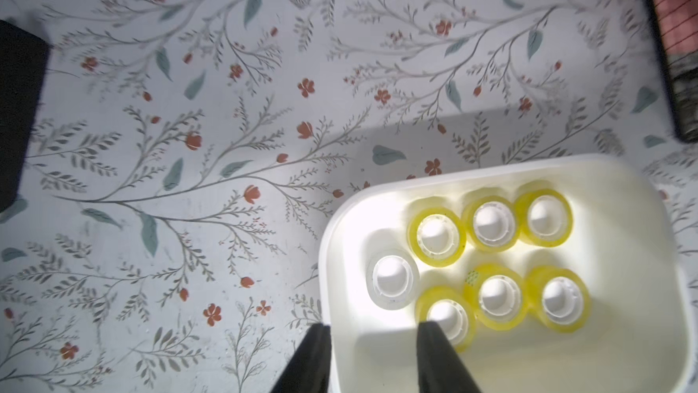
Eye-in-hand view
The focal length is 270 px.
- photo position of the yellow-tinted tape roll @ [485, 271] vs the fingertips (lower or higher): higher
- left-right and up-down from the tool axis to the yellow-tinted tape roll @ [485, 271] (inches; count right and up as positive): 3.9, -3.1
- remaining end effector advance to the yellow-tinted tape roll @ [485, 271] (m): 0.112
